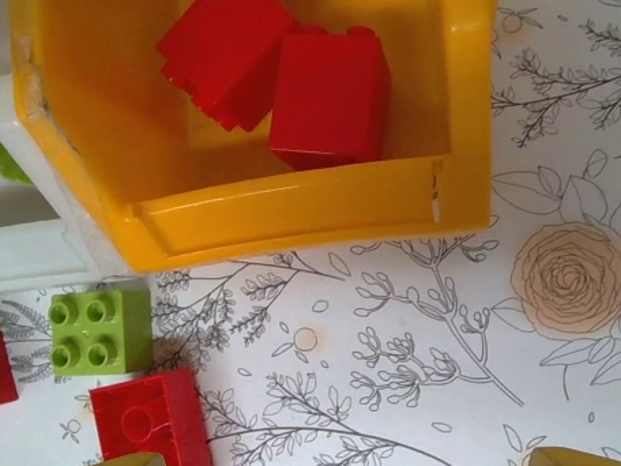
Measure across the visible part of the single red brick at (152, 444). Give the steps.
Actual size ≈ 3.7 cm
Endpoints: (102, 456), (205, 432)
Size in pixels = √((205 - 102)² + (456 - 432)²) = 106 px
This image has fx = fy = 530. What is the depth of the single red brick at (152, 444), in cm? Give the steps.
Depth = focal length · actual size / size in pixels = 530 · 3.7 / 106 = 18.5 cm
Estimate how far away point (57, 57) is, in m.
0.14
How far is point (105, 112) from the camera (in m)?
0.16
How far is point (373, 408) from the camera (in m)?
0.20
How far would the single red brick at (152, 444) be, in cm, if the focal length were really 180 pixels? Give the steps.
Depth = focal length · actual size / size in pixels = 180 · 3.7 / 106 = 6.3 cm
